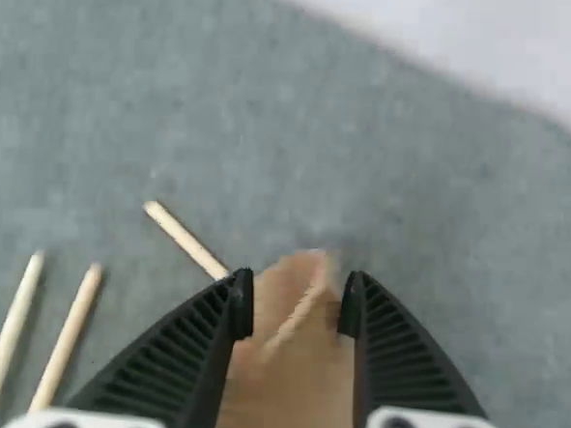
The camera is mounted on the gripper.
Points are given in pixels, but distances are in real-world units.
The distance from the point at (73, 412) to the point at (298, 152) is 13.4 cm.
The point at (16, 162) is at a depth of 16.6 cm.
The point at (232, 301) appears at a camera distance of 12.0 cm.
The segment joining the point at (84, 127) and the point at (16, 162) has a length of 2.8 cm.
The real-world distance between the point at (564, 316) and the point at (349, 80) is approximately 14.2 cm.
